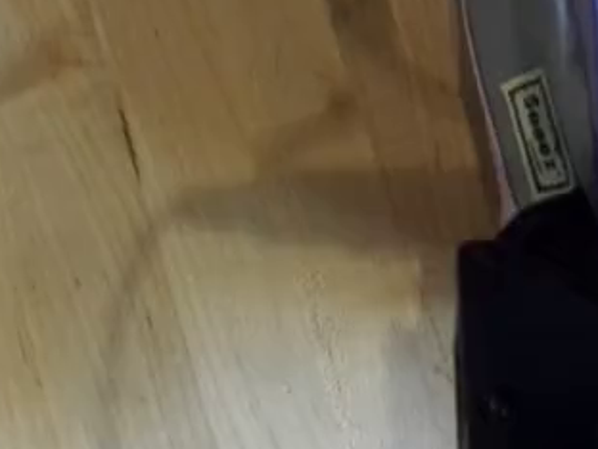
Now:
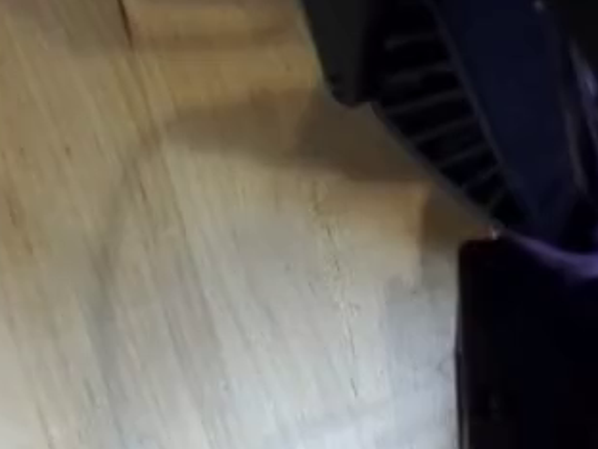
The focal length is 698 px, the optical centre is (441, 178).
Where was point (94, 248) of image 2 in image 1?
[102, 379]
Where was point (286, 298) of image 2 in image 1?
[290, 421]
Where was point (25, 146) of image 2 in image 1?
[37, 281]
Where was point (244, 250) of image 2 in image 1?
[248, 375]
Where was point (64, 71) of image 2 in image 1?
[75, 208]
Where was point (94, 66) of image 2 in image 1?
[104, 201]
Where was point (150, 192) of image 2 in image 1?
[156, 321]
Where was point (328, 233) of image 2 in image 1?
[330, 354]
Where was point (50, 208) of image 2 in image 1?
[60, 341]
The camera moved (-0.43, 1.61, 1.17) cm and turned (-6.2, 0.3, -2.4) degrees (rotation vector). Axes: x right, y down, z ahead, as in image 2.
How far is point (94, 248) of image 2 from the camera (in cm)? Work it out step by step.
Match in image 1: (102, 379)
Lens distortion: small
Corrected for the turn = (102, 379) rotated by (6.2, -0.3, 2.4) degrees = (99, 286)
Shift in y = 286 - 248 = 38 px
Pixels from centre = 286 - 178 = 108 px
Depth = (focal length · move down - pixels from centre · move ahead) / shift = (698 · 1.61 - 108 · 1.17) / 38 = (1123.78 - 126.36) / 38 = 997.42 / 38 = 26.2 cm
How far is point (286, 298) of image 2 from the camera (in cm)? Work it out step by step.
Match in image 1: (290, 421)
Lens distortion: small
Corrected for the turn = (290, 421) rotated by (6.2, -0.3, 2.4) degrees = (283, 333)
Shift in y = 333 - 298 = 35 px
Pixels from centre = 333 - 178 = 155 px
Depth = (focal length · move down - pixels from centre · move ahead) / shift = (698 · 1.61 - 155 · 1.17) / 35 = (1123.78 - 181.35) / 35 = 942.43 / 35 = 26.9 cm
